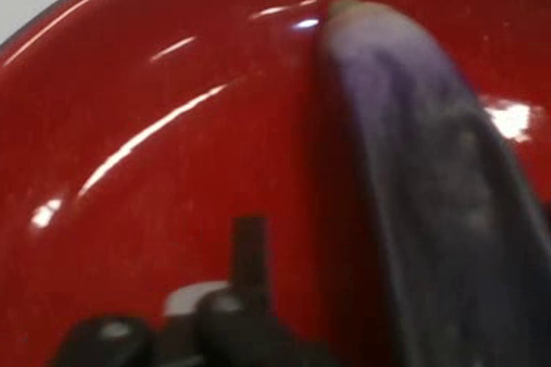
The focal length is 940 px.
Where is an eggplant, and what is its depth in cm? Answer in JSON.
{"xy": [489, 322], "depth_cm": 17.3}
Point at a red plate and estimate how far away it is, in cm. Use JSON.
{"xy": [77, 186], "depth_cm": 23.8}
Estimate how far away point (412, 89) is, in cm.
22.3
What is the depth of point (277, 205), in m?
0.237
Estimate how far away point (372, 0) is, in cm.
27.3
